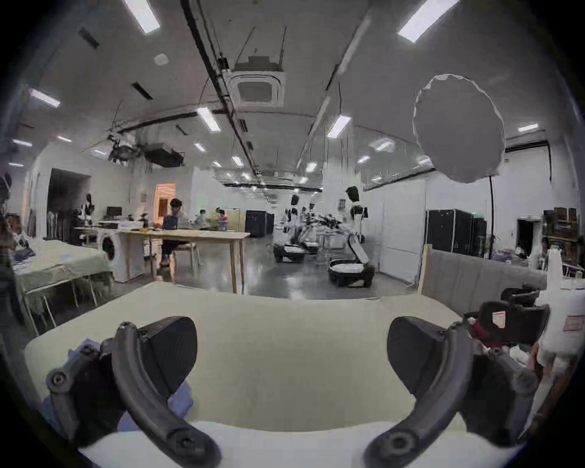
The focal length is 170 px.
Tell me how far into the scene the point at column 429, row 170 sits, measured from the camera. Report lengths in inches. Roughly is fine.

235

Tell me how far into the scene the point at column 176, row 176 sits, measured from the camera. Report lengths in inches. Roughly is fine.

230

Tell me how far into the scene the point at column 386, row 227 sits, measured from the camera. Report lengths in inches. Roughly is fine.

120

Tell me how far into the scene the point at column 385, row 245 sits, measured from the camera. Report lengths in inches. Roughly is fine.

120

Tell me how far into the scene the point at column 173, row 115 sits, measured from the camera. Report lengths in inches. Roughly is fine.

126

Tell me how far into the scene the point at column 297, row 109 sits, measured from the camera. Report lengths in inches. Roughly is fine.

199

